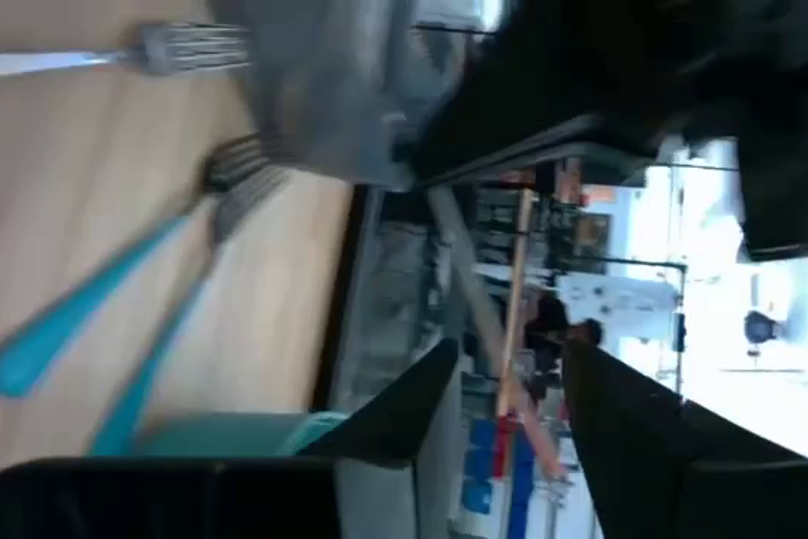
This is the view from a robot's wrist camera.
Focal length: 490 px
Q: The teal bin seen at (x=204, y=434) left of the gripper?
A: Yep
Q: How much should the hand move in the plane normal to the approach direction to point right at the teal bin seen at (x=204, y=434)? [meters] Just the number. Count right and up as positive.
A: [-0.131, -0.088]
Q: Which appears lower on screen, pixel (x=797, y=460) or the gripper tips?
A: Pixel (x=797, y=460)
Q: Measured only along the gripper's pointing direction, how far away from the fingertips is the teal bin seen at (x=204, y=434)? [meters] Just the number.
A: 0.080
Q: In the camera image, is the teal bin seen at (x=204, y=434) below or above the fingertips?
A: Below
